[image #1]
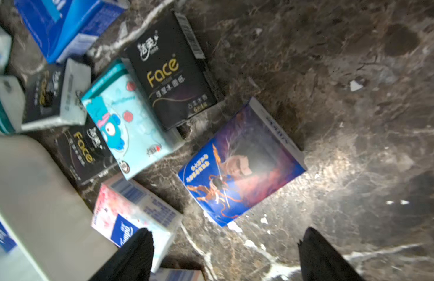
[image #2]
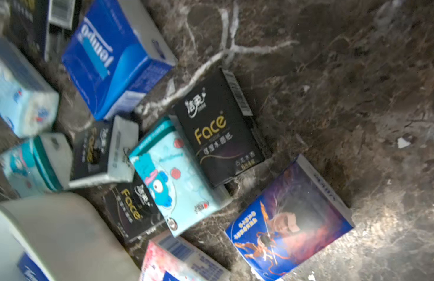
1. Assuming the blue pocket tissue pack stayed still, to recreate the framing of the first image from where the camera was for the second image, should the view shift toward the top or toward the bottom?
toward the bottom
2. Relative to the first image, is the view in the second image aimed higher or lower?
higher
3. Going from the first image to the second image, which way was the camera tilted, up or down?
up
